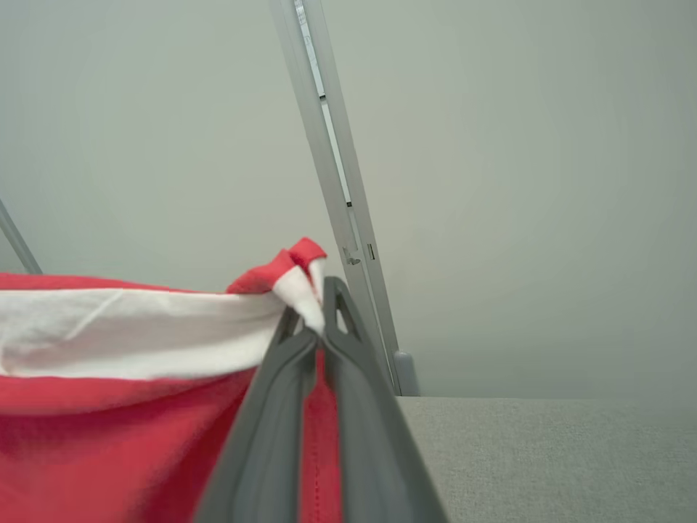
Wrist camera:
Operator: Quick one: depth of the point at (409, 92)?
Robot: Around 0.582 metres.
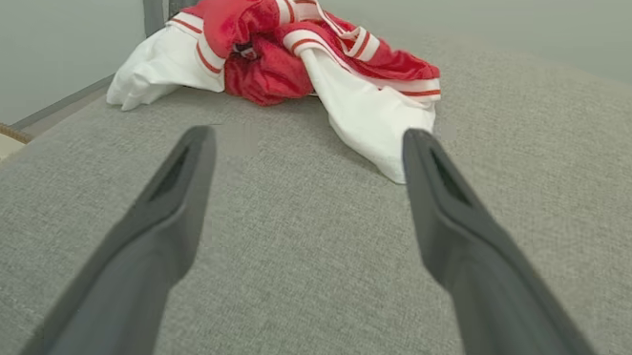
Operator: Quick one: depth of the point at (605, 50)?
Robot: Around 0.747 metres.
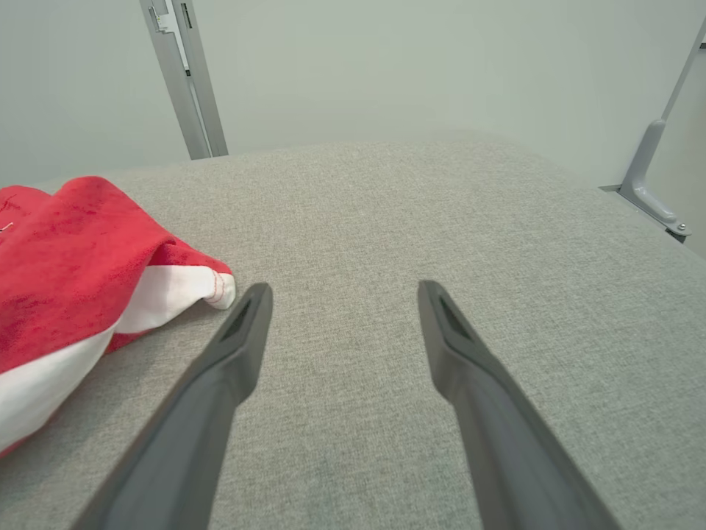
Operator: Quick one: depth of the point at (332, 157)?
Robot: Around 0.392 metres.
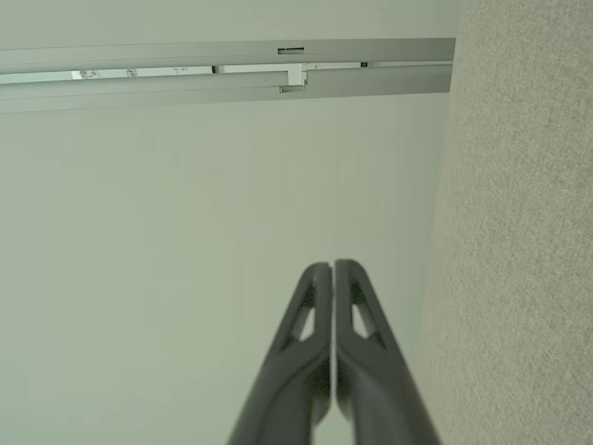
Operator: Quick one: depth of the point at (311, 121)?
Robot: Around 0.710 metres.
